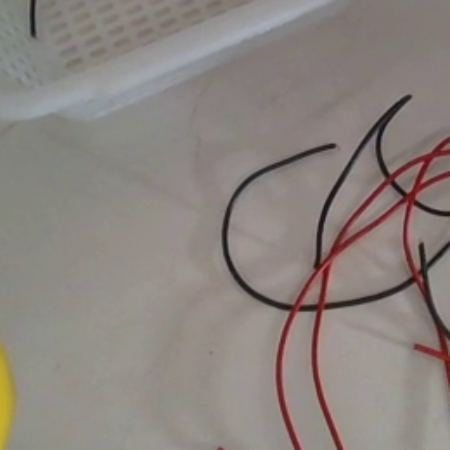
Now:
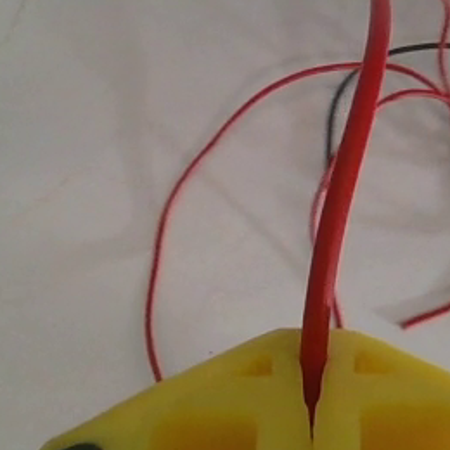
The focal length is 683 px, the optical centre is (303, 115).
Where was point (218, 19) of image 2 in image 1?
[91, 183]
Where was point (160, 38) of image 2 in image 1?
[42, 214]
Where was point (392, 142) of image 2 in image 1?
[267, 251]
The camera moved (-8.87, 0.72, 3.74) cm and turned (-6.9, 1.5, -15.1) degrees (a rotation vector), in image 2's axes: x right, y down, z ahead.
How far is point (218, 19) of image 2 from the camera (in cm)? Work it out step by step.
Same point in image 1: (91, 183)
Lens distortion: small
With the camera's turn undone = (91, 183) rotated by (6.9, -1.5, 15.1) degrees = (72, 41)
Shift in x = 72 - 218 = -146 px
Pixels from centre = 72 - 303 = -231 px
Depth = (focal length × move right - pixels from centre × move ahead) / shift = (683 × (-8.87) - (-231) × 3.74) / (-146) = (-6058.21 - (-863.94)) / (-146) = -5194.27 / (-146) = 35.6 cm
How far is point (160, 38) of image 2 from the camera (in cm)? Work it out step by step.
Same point in image 1: (42, 214)
Lens distortion: small
With the camera's turn undone = (42, 214) rotated by (6.9, -1.5, 15.1) degrees = (16, 59)
Shift in x = 16 - 160 = -144 px
Pixels from centre = 16 - 303 = -287 px
Depth = (focal length × move right - pixels from centre × move ahead) / shift = (683 × (-8.87) - (-287) × 3.74) / (-144) = (-6058.21 - (-1073.38)) / (-144) = -4984.83 / (-144) = 34.6 cm
